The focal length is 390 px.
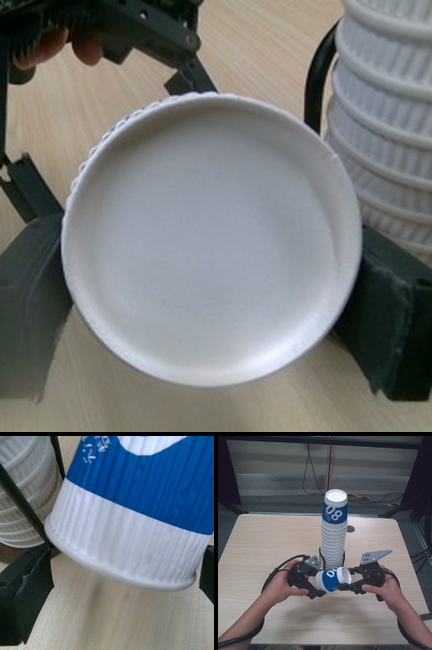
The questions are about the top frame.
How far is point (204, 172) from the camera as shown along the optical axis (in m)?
0.080

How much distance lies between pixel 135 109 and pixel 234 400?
0.891 feet

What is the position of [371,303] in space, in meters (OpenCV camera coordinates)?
(0.030, 0.017, 0.083)

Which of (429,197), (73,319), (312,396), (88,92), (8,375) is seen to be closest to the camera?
(8,375)

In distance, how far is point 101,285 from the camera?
0.078m

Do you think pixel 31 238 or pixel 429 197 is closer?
pixel 31 238

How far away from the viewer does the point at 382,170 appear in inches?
5.27

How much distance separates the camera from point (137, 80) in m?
0.398

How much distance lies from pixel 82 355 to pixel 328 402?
12.8 centimetres

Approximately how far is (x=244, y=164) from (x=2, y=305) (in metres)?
0.053

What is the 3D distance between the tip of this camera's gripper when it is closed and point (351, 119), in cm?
6.9

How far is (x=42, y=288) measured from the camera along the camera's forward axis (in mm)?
70

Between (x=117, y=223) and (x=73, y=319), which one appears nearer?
(x=117, y=223)

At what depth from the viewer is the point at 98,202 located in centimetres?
7.7

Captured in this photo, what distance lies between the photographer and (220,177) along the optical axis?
0.263 feet

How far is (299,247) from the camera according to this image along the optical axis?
8.4 cm

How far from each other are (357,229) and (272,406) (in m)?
0.136

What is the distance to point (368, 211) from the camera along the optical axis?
152 millimetres

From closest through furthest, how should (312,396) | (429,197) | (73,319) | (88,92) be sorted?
(429,197) < (312,396) < (73,319) < (88,92)

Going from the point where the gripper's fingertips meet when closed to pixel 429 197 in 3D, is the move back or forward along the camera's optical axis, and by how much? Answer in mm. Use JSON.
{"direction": "forward", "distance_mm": 19}

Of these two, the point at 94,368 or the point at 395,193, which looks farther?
the point at 94,368

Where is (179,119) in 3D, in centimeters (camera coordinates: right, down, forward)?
(-0.7, -1.9, 7.6)

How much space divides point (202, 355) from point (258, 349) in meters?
0.011

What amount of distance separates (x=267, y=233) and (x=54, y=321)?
47 mm

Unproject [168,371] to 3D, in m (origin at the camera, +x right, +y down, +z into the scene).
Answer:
(-0.010, 0.031, 0.078)

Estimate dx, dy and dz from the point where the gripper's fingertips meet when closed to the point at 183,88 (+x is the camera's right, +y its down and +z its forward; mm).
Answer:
(-7, -63, 60)

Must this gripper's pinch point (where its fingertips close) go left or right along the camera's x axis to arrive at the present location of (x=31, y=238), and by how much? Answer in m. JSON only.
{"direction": "left", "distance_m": 0.032}
